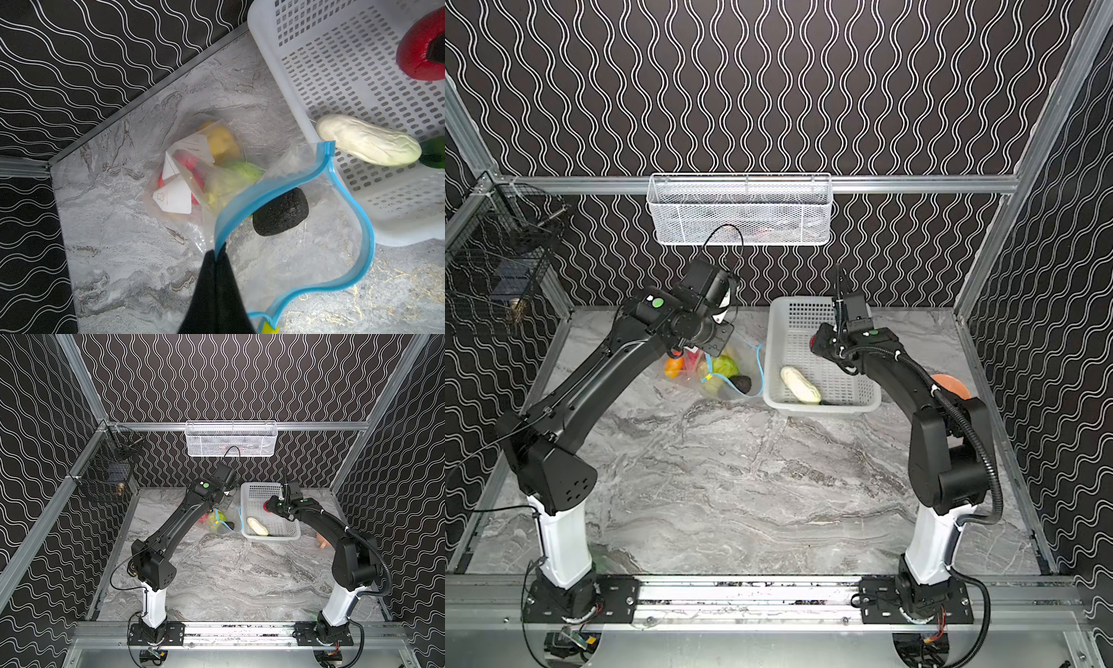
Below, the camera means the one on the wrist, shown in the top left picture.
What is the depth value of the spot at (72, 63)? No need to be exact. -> 34 cm
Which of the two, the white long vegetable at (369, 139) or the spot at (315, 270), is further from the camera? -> the spot at (315, 270)
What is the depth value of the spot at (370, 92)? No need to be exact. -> 31 cm
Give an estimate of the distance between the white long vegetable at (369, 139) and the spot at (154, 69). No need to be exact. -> 43 cm
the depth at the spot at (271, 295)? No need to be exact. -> 33 cm
